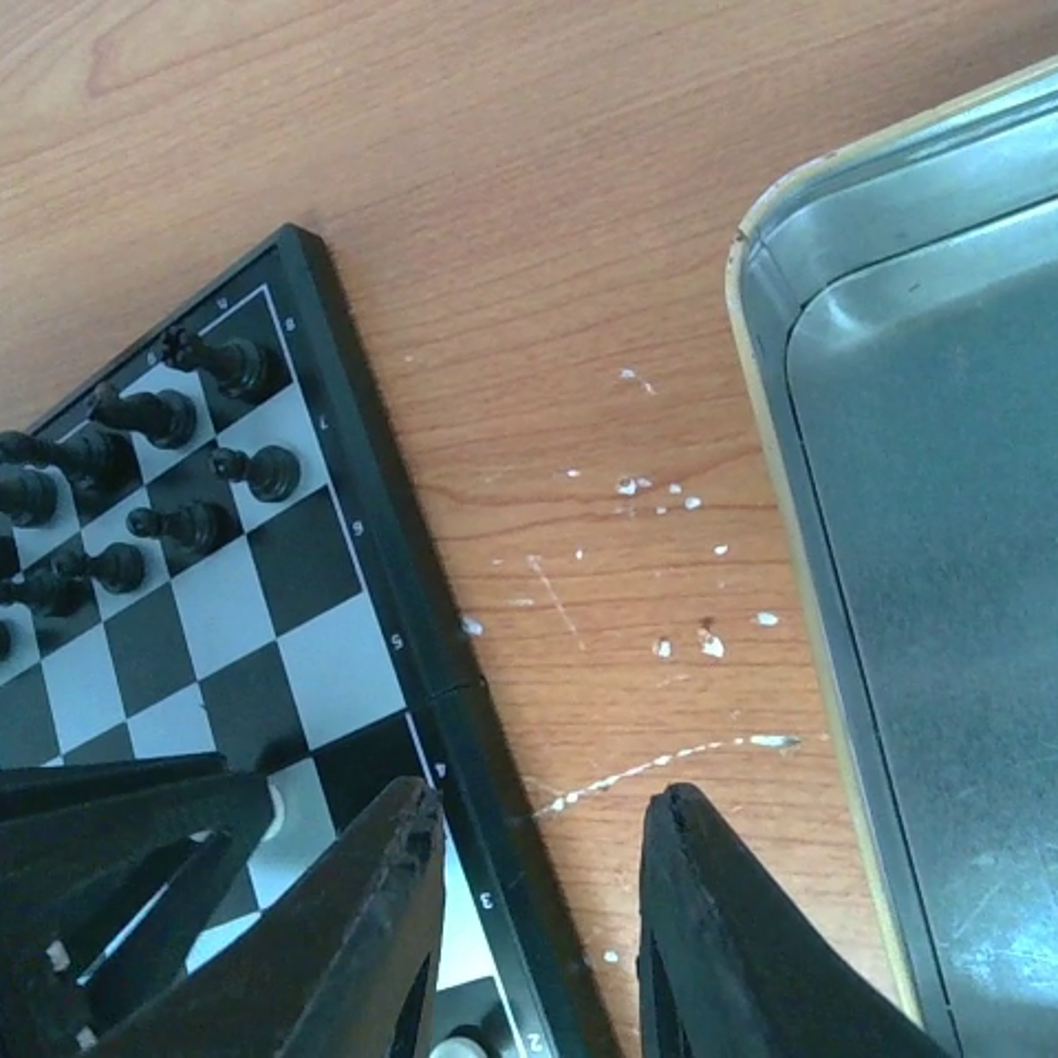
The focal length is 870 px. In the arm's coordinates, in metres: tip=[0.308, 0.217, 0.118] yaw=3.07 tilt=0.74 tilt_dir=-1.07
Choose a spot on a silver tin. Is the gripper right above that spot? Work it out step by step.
Silver tin: pixel (1026, 554)
Spot straight below the gripper: (769, 720)
Error right in the image ~ 0.052 m
Error up in the image ~ 0.035 m
Image right, in the arm's axes = (cos(yaw), sin(yaw)) = (cos(3.07), sin(3.07)) = (-0.997, 0.072)
Image up, in the arm's axes = (-sin(yaw), cos(yaw)) = (-0.072, -0.997)
Move = error right * image right + error up * image up = 0.052 * (-0.997, 0.072) + 0.035 * (-0.072, -0.997) = (-0.054, -0.031) m
New position = tip + move = (0.308, 0.217) + (-0.054, -0.031) = (0.254, 0.186) m
Length of the move = sqrt((-0.054)**2 + (-0.031)**2) = 0.062 m
Lined up (within 0.02 m)? 0.062 >= 0.02, so no
